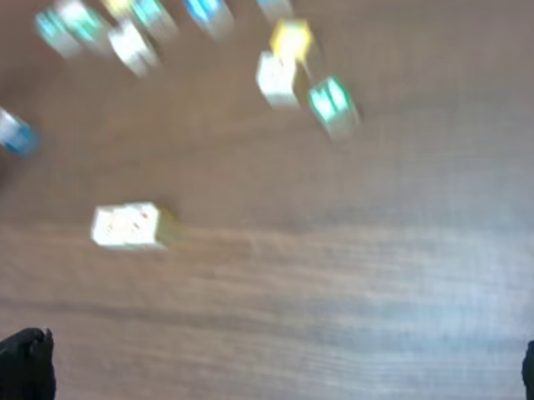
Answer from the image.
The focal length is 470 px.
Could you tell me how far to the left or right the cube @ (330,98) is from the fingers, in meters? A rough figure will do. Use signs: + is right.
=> +0.02
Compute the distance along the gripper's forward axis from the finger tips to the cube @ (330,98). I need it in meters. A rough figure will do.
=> 0.30
